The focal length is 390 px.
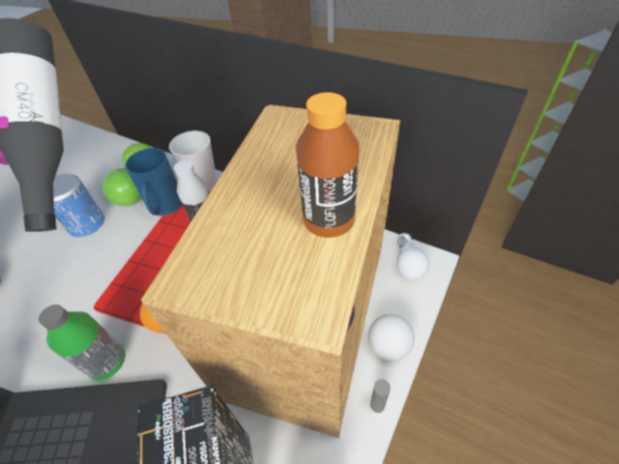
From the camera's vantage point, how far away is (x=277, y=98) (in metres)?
1.074

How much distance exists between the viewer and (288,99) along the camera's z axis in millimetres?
1056

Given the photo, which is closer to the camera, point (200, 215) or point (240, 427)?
point (200, 215)

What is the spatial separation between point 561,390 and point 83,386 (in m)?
1.551

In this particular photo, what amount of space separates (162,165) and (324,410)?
523 mm

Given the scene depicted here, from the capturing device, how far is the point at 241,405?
0.534 metres

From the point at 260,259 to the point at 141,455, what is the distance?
195 millimetres

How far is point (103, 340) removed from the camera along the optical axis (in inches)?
21.65

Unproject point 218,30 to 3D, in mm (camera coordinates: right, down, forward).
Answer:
(-242, -533, 1026)

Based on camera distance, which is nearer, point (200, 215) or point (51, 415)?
point (200, 215)

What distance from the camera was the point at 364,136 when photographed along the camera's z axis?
0.481 m

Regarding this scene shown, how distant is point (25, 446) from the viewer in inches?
20.53

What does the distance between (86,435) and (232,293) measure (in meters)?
0.367

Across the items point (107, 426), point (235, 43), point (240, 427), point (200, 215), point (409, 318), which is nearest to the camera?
point (200, 215)

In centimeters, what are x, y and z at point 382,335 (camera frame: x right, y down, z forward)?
(10.2, 14.6, 54.3)

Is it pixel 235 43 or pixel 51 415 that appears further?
pixel 235 43

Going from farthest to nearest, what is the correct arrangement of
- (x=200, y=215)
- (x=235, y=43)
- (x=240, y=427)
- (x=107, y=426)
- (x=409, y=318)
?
(x=235, y=43) → (x=409, y=318) → (x=107, y=426) → (x=240, y=427) → (x=200, y=215)

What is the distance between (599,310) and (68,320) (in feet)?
6.186

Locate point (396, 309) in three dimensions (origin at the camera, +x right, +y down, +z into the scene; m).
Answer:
(0.142, 0.127, 0.634)

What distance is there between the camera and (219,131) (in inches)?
51.44

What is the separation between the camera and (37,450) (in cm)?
51.6

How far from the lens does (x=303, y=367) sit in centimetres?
34.9

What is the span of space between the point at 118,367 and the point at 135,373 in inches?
1.12
